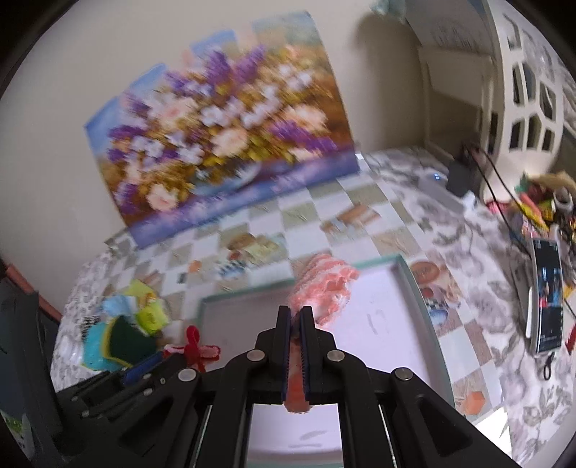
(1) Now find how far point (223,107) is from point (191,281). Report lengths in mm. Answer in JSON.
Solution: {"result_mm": 342}
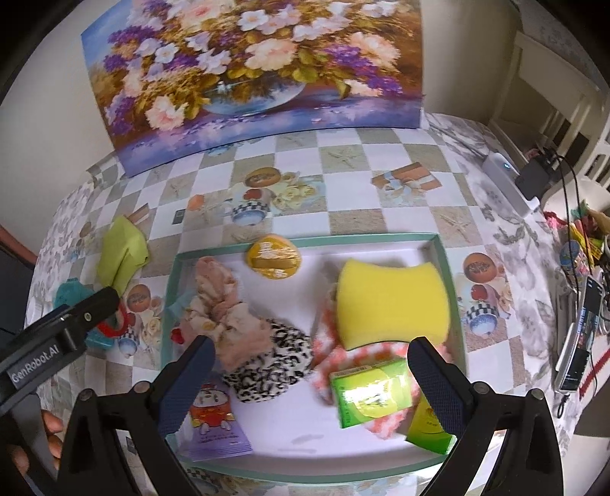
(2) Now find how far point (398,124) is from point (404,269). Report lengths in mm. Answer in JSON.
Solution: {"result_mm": 289}
